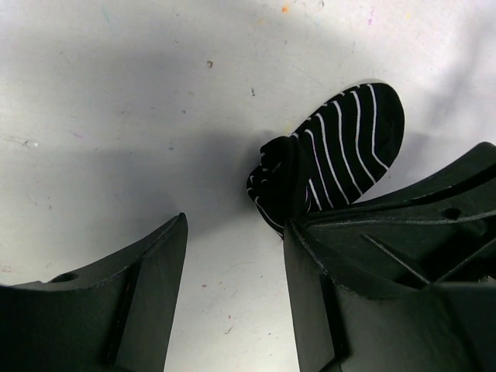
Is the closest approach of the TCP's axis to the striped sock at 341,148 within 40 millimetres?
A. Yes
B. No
B
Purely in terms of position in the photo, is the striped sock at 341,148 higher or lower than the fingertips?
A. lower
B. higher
B
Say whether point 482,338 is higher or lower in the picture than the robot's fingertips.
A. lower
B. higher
A
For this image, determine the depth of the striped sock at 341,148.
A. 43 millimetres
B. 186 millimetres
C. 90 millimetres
B
